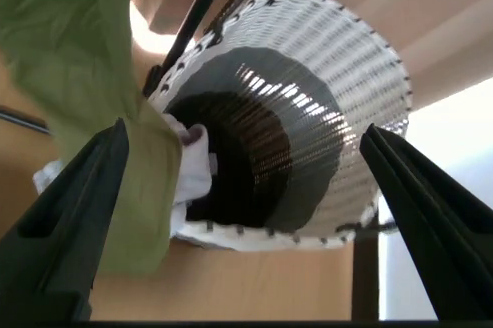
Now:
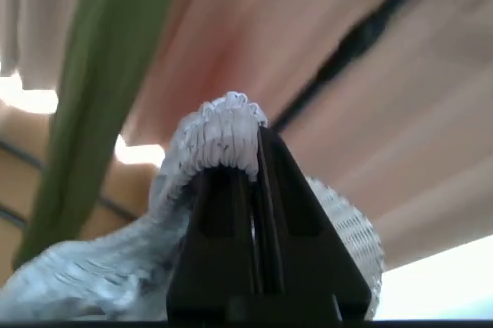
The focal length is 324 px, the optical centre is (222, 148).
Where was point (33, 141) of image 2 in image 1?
out of view
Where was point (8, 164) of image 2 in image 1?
out of view
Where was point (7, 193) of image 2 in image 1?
out of view
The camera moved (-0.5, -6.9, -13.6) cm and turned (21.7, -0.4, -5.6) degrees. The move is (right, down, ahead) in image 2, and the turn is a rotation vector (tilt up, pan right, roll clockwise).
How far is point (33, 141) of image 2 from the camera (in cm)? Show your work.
Match in image 1: out of view, so can't triangulate
Estimated depth ≈ 85.1 cm
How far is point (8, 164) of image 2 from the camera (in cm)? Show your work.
Match in image 1: out of view, so can't triangulate
Estimated depth ≈ 79.5 cm
